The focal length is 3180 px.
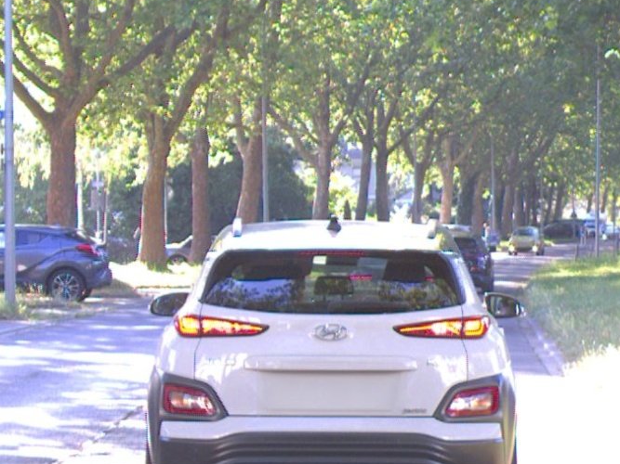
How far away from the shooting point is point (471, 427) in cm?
1454

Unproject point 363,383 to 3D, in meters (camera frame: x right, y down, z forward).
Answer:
(0.24, 0.69, 14.45)

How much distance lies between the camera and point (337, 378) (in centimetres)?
1428

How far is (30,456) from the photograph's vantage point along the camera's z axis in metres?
21.5

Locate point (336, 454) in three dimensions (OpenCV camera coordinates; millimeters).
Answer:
(120, 1002, 14421)

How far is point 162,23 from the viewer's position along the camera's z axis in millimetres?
75097

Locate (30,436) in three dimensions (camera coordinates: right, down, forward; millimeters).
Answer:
(-2057, 1501, 23473)

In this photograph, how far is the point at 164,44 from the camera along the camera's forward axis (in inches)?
2973

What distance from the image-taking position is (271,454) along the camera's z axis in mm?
14452

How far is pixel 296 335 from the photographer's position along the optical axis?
14.5m

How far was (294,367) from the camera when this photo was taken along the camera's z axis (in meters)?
14.5

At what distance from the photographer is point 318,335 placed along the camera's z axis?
14527mm
